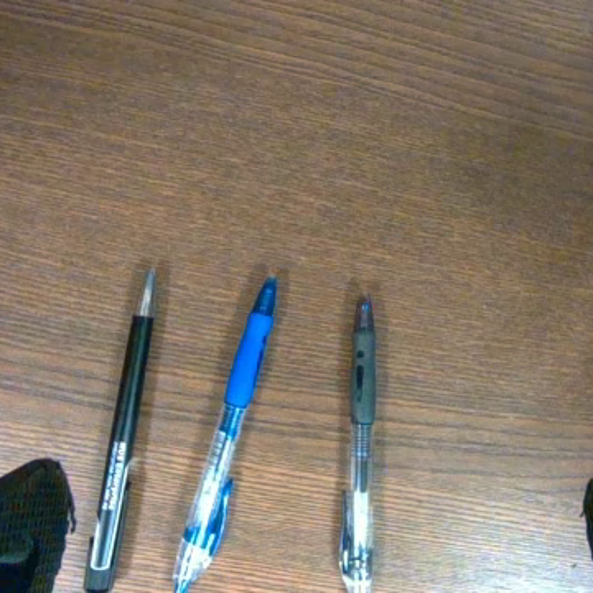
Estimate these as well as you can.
(1) How far must you still advance to be level with the blue pen located at 206,524? A rough figure will do.
Solution: About 9 cm, forward only.
(2) How far must you still advance to be level with the black pen located at 107,529? A rough figure will do.
Solution: About 8 cm, forward only.
(3) How far must you still advance to be level with the grey pen located at 356,534? A rough figure will do.
Solution: About 9 cm, forward only.
